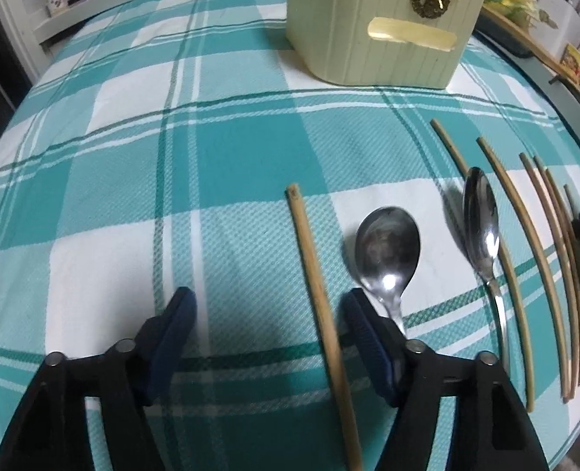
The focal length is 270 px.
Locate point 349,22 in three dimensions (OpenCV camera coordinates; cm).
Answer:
(4.5, -14.8, 14.0)

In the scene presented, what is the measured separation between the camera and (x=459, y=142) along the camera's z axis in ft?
0.581

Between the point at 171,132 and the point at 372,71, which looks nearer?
the point at 171,132

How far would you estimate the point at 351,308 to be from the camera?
0.111 metres

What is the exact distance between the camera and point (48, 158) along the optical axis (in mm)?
149

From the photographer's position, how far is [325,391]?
10.4cm

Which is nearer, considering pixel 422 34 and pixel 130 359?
pixel 130 359

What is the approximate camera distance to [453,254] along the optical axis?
134 mm

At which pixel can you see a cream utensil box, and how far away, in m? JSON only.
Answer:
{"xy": [379, 20], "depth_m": 0.138}

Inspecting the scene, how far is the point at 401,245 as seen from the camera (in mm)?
114

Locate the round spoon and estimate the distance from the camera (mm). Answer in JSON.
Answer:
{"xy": [388, 241], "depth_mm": 113}

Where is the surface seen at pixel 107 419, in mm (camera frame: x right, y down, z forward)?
(-43, 47, 42)

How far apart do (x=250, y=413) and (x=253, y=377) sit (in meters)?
0.017

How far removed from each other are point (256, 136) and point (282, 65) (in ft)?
0.313

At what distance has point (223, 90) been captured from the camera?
0.182 m

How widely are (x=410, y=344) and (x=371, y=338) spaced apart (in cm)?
1.5

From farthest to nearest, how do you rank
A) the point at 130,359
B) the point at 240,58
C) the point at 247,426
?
the point at 240,58 > the point at 247,426 > the point at 130,359

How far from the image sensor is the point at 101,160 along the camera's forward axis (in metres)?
0.149

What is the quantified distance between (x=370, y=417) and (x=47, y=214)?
230 mm
